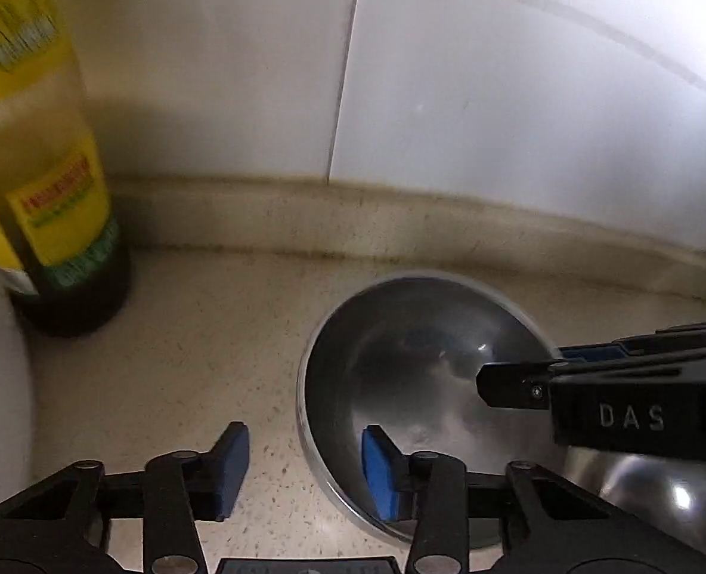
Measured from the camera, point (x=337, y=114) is 8.2 inches away.
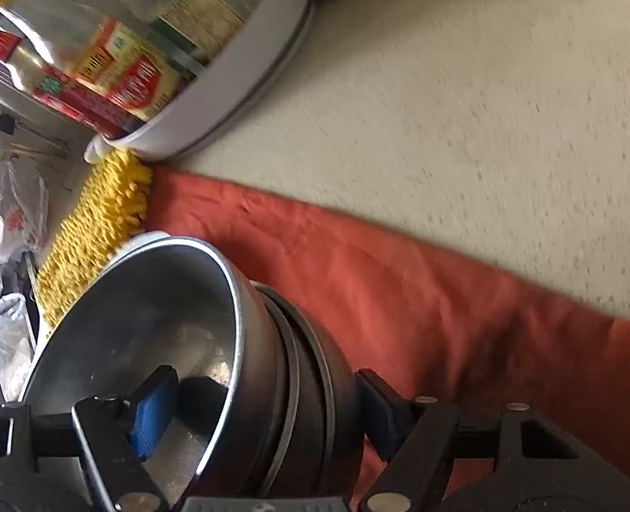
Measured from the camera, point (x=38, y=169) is 23.3 inches away.
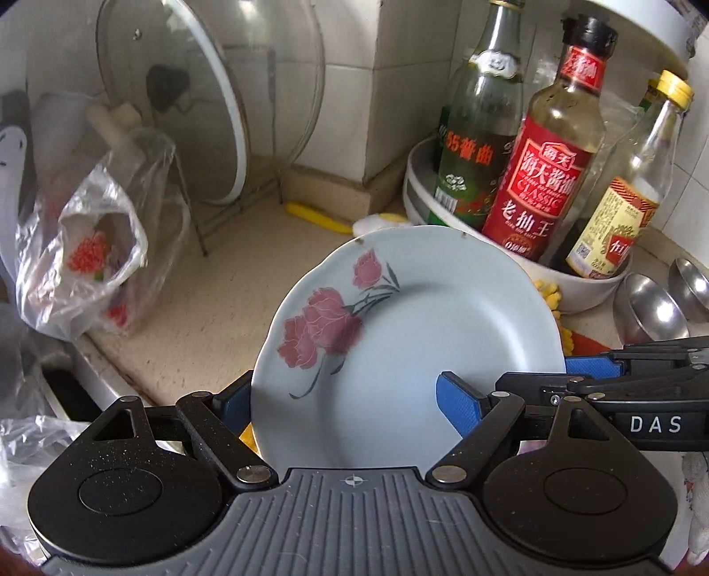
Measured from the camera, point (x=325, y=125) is 11.9 inches away.
